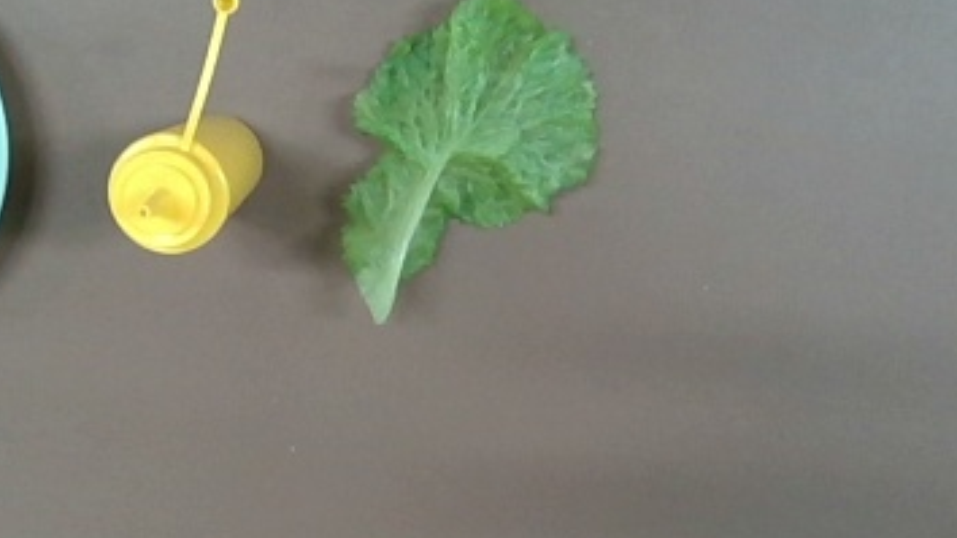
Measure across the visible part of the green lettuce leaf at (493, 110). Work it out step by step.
True size ~ 14.1 cm
Edges: (347, 211), (577, 54)
Apparent size = sqrt((577 - 347)**2 + (211 - 54)**2) = 278 px
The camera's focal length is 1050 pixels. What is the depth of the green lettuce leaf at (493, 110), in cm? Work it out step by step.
Distance = focal length * true size / apparent size = 1050 * 14.1 / 278 = 53.3 cm
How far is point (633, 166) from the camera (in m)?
0.552
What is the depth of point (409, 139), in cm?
52.6
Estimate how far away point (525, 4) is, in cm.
53.0
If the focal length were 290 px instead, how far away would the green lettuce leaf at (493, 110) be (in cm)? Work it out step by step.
Distance = focal length * true size / apparent size = 290 * 14.1 / 278 = 14.7 cm
